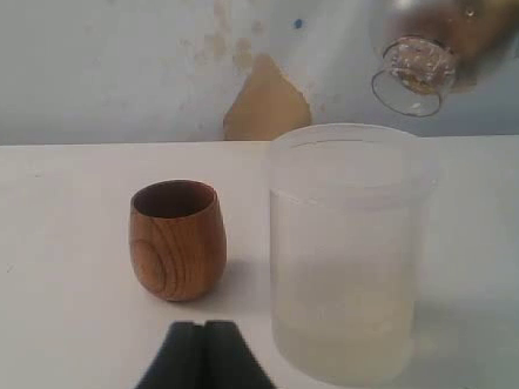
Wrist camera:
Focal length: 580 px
Query: From this photo, how wide is the brown wooden cup near (x=177, y=239)? Report lengths in mm.
Result: 71
Query: Check which of the frosted cup near (x=348, y=255) and the hanging dome cap near (x=447, y=8) is farther from the camera.
Result: frosted cup
Query: From the camera, how far is the brown wooden cup near (x=177, y=239)? Report lengths in mm.
Result: 402
